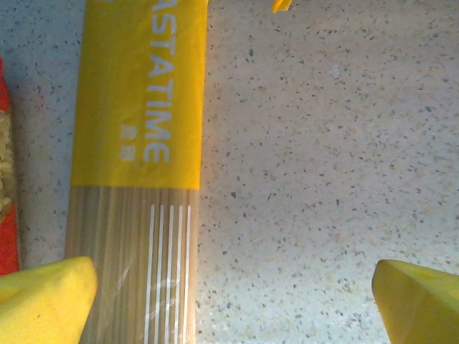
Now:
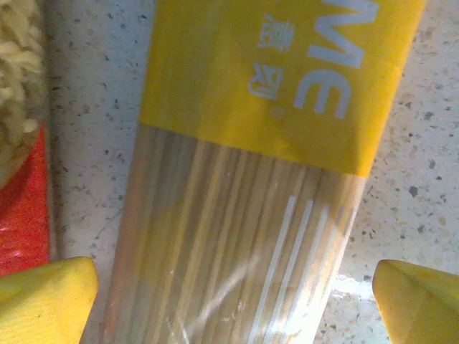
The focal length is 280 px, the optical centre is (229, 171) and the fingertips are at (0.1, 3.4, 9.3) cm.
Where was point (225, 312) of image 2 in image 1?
[130, 280]
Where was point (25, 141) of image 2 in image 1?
[3, 210]
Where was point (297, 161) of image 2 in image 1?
[152, 186]
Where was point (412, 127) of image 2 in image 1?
[222, 161]
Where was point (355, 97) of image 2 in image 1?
[171, 151]
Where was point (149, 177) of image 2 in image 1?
[78, 213]
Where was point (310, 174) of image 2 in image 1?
[160, 191]
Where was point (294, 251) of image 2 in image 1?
[160, 234]
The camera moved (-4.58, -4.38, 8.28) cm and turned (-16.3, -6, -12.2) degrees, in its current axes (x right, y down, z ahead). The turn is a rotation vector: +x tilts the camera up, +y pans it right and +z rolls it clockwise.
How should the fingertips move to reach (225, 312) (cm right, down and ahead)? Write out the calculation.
In image 1: (130, 280)
Lens distortion: small
With the camera's turn undone = (130, 280) rotated by (16.3, 6, 12.2) degrees = (156, 176)
Shift in y = 176 - 312 = -136 px
Pixels from centre = 176 - 171 = 5 px
Depth = (focal length * move down - pixels from centre * move ahead) / shift = (280 * (-4.38) - 5 * 8.28) / (-136) = (-1226.4 - 41.4) / (-136) = -1267.8 / (-136) = 9.3 cm
Right of the camera = (x - centre x) * depth / focal length = (225 - 229) * 9.3 / 280 = -0.1 cm
Down from the camera = (y - centre y) * depth / focal length = (312 - 171) * 9.3 / 280 = 4.7 cm
Offset = (right, down, depth) - fingertips = (-0.1, 4.7, 9.3) - (0.1, 3.4, 9.3) = (-0.2, 1.3, 0.0) cm
Is that point where the fingertips would close? maybe
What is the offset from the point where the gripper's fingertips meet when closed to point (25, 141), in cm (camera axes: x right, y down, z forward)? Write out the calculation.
In image 1: (3, 210)
Lens distortion: small
With the camera's turn undone = (3, 210) rotated by (16.3, 6, 12.2) degrees = (48, 87)
Shift in y = 87 - 141 = -54 px
Pixels from centre = 87 - 171 = -84 px
Depth = (focal length * move down - pixels from centre * move ahead) / shift = (280 * (-4.38) - (-84) * 8.28) / (-54) = (-1226.4 - (-695.52)) / (-54) = -530.88 / (-54) = 9.8 cm
Right of the camera = (x - centre x) * depth / focal length = (25 - 229) * 9.8 / 280 = -7.1 cm
Down from the camera = (y - centre y) * depth / focal length = (141 - 171) * 9.8 / 280 = -1.1 cm
Offset = (right, down, depth) - fingertips = (-7.1, -1.1, 9.8) - (0.1, 3.4, 9.3) = (-7.2, -4.5, 0.5) cm
Is that point where the fingertips would close? no
